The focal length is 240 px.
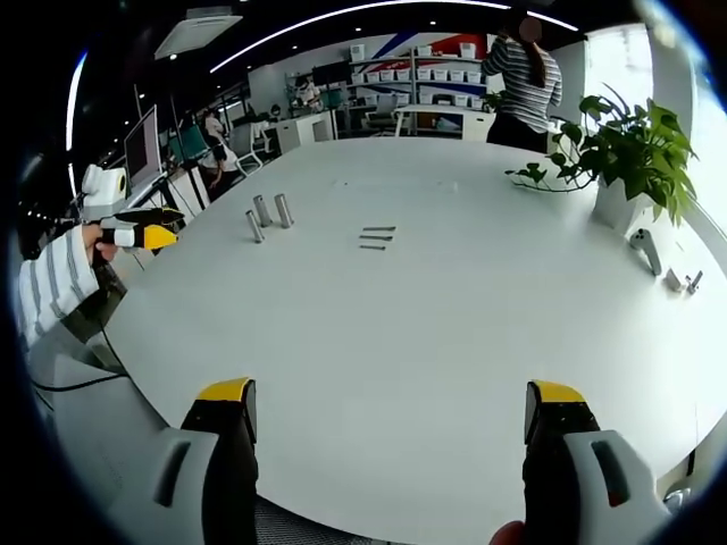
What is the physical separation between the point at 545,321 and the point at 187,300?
0.53m

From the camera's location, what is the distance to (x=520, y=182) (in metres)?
0.53

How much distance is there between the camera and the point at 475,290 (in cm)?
28.0

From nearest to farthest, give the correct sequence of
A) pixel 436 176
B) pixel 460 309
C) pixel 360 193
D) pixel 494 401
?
1. pixel 494 401
2. pixel 460 309
3. pixel 360 193
4. pixel 436 176

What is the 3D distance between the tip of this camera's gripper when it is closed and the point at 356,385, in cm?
9.6

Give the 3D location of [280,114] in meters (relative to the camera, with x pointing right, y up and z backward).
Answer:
(-2.052, 3.424, -3.856)

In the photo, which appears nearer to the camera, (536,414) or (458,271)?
(536,414)

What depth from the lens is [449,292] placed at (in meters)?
0.28

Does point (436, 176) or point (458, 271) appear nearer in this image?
point (458, 271)

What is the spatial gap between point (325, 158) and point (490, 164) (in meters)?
0.57

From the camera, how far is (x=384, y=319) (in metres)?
0.26

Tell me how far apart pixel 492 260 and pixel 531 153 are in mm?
843

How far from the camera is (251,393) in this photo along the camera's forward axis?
71 millimetres

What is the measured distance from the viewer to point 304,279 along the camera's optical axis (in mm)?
321

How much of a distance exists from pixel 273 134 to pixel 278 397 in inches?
158.47

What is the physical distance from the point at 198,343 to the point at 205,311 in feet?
0.19

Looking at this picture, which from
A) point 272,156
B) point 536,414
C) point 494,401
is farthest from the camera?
point 272,156

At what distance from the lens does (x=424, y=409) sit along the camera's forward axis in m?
0.19

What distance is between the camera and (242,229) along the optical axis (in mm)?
456

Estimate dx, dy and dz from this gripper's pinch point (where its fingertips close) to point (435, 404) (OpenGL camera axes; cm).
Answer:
(4.6, -5.0, -6.3)

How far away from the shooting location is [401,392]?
20.1 centimetres

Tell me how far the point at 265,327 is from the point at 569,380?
0.35 meters

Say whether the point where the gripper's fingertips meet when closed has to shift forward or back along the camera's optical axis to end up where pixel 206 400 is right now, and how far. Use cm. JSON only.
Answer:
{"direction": "back", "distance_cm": 6.9}

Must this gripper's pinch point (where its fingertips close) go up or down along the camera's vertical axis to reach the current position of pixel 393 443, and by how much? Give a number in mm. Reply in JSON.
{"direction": "down", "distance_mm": 76}

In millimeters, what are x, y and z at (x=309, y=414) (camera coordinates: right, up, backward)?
(-63, -125, -189)

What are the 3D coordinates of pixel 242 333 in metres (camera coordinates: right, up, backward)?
(-0.170, -0.069, -0.261)
